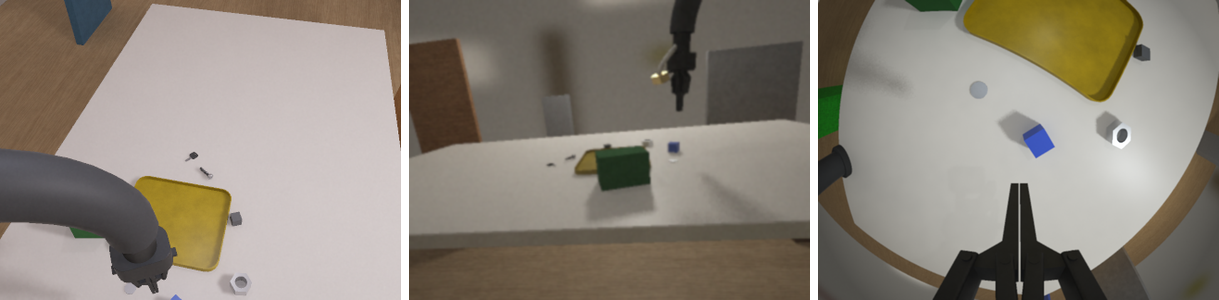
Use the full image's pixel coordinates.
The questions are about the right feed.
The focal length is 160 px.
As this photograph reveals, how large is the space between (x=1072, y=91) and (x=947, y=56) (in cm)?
18.7

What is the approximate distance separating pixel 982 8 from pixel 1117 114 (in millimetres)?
262

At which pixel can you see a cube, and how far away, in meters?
(1037, 141), 0.197 meters

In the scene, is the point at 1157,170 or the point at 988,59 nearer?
the point at 988,59

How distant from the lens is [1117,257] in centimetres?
121.8

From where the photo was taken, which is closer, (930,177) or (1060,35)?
(1060,35)

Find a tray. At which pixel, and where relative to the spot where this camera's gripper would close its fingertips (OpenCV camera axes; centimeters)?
(1063, 37), offset (6.3, -18.5, 6.9)

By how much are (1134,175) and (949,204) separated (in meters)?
0.382

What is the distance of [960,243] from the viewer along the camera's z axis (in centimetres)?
31.7

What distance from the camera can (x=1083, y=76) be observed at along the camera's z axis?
193 mm

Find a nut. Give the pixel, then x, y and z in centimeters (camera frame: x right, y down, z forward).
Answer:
(1123, 134), at (17.6, -2.6, 22.0)

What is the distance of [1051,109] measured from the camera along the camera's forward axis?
213mm

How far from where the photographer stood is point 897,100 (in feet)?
0.634

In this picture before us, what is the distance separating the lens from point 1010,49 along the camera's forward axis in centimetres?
17.0

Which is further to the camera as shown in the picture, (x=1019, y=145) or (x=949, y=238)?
(x=949, y=238)

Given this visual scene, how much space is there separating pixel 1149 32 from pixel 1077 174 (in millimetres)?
315

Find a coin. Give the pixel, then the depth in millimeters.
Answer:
(979, 90), 197 millimeters

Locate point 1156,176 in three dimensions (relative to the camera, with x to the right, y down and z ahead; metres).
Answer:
(0.334, 0.065, 0.271)

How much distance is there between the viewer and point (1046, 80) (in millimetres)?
197

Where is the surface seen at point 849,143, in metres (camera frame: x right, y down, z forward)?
(-0.400, -0.016, 0.211)

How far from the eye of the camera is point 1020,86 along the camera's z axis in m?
0.200
